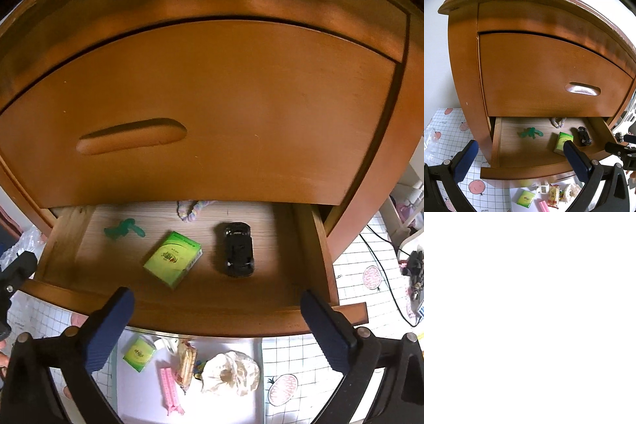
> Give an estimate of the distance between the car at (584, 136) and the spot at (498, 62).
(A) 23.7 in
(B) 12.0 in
B
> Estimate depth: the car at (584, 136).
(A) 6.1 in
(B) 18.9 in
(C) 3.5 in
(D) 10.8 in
D
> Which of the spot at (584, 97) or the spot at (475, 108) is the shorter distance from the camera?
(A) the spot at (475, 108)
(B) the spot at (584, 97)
A
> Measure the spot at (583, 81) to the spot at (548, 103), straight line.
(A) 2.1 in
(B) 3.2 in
B
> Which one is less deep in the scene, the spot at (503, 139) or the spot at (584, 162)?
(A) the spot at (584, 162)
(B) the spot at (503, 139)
A
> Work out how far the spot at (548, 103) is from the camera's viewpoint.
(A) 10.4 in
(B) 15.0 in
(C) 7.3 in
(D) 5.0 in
C
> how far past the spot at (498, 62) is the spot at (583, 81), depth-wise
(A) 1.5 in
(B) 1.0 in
A
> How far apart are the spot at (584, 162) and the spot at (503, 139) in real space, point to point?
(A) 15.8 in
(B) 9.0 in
B
